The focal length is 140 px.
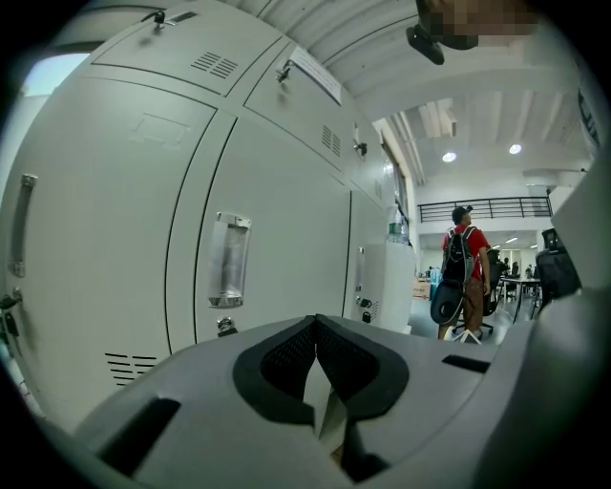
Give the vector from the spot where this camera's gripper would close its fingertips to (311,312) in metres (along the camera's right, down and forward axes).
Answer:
(-0.004, 0.067, 0.132)

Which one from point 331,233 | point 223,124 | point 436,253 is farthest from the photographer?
point 436,253

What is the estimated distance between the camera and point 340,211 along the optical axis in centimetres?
31.0

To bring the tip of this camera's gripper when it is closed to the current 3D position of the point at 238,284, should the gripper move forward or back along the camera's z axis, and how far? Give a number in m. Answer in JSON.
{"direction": "forward", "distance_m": 0.049}

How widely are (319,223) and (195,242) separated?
0.20 m

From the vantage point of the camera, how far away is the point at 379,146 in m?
0.57

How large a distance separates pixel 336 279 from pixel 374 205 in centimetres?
31.1

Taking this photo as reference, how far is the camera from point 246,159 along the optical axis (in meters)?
0.17

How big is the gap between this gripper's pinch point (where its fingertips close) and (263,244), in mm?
114

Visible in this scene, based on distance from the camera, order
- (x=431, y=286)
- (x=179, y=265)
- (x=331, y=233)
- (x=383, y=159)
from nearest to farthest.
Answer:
(x=179, y=265), (x=331, y=233), (x=383, y=159), (x=431, y=286)

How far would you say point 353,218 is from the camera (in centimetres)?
34.8

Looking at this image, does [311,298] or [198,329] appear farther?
[311,298]

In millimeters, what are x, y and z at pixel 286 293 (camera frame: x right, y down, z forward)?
(-33, 72, 208)

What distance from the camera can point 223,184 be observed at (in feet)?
0.49

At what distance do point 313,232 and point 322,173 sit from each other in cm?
12.6

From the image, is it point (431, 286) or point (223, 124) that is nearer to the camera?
point (223, 124)

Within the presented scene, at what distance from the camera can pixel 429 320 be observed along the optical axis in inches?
81.02

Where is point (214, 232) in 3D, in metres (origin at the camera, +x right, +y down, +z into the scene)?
(-0.105, -0.014, 0.143)

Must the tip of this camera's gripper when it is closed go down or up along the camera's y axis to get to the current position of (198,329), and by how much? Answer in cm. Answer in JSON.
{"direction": "down", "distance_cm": 4.0}

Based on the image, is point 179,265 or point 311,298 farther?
point 311,298

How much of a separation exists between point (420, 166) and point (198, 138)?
6482 mm

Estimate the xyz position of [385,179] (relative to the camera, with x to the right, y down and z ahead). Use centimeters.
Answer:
(35.6, -31.1, 59.8)

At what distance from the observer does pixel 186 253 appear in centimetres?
12.3

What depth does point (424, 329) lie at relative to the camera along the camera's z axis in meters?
1.75

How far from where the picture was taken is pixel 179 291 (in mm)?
116

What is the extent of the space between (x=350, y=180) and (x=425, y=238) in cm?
616.0

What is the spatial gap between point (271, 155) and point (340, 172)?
186mm
